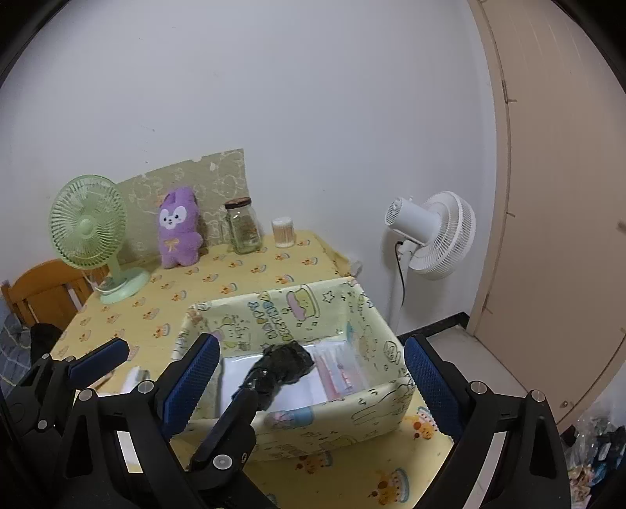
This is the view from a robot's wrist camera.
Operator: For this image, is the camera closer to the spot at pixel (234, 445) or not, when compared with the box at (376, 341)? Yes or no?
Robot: yes
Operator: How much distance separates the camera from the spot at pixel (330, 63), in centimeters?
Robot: 53.8
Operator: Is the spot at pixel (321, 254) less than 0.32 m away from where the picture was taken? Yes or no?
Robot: no
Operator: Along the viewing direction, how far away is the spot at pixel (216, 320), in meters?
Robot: 0.263
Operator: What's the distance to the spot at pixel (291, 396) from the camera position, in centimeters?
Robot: 24.2
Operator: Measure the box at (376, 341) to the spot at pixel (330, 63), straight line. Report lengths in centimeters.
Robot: 77.2
